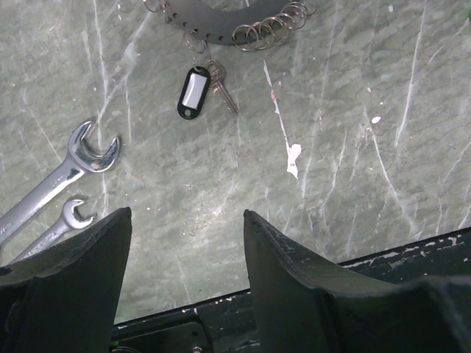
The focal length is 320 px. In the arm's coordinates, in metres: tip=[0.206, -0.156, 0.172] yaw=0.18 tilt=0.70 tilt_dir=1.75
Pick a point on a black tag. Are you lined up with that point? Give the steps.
Black tag: pixel (199, 75)
Spot straight below the gripper: (194, 164)
Offset right in the picture ≈ 0.004 m
Offset up in the picture ≈ 0.083 m
Picture right, in the arm's axes = (cos(yaw), sin(yaw)) = (cos(0.18), sin(0.18)) = (0.984, 0.179)
Picture up, in the arm's axes = (-sin(yaw), cos(yaw)) = (-0.179, 0.984)
Move = offset right × picture right + offset up × picture up = 0.004 × (0.984, 0.179) + 0.083 × (-0.179, 0.984) = (-0.011, 0.082) m
Target = tip + move = (0.206, -0.156) + (-0.011, 0.082) = (0.195, -0.074) m
Distance to move = √((-0.011)² + 0.082²) = 0.083 m
Lined up (within 0.02 m)? 0.083 ≥ 0.02, so no
